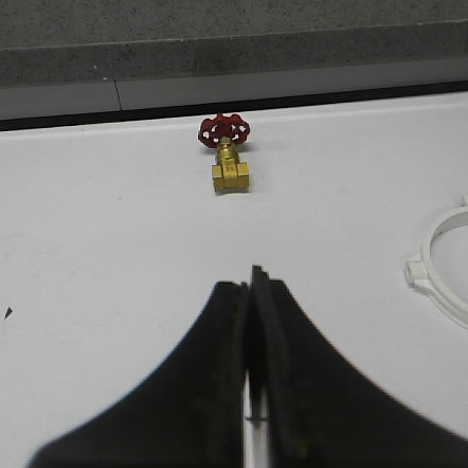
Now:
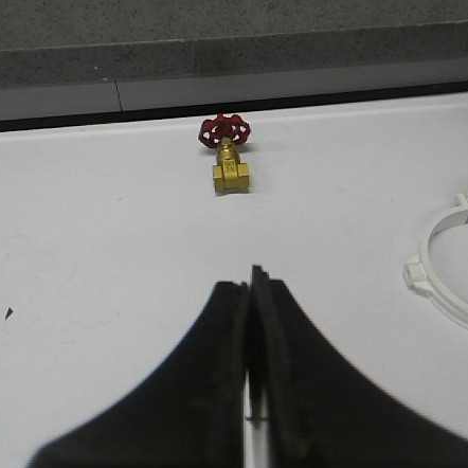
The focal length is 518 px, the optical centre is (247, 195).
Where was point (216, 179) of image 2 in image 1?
[216, 179]
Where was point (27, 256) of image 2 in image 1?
[26, 256]
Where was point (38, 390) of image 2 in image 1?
[38, 390]
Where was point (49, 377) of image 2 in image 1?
[48, 377]
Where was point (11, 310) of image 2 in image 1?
[10, 310]
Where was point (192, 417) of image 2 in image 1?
on the gripper
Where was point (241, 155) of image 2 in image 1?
[241, 154]
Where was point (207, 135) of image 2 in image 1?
[206, 134]
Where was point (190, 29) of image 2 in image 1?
[189, 28]
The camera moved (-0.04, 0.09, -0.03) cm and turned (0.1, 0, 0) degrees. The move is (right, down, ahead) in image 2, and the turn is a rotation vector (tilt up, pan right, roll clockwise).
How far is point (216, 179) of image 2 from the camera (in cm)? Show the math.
Match in image 1: (216, 179)
Lens distortion: small
Corrected for the turn = (216, 179) rotated by (-0.1, 0, 0) degrees = (216, 180)
Parallax in y = 180 − 179 = 1 px, too small to triangulate
Depth by eye ≈ 48.5 cm
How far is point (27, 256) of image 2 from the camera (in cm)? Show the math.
Match in image 1: (26, 256)
Lens distortion: small
Corrected for the turn = (26, 256) rotated by (-0.1, 0, 0) degrees = (26, 257)
Parallax in x = 26 − 27 = -1 px, too small to triangulate
Depth by eye ≈ 44.8 cm
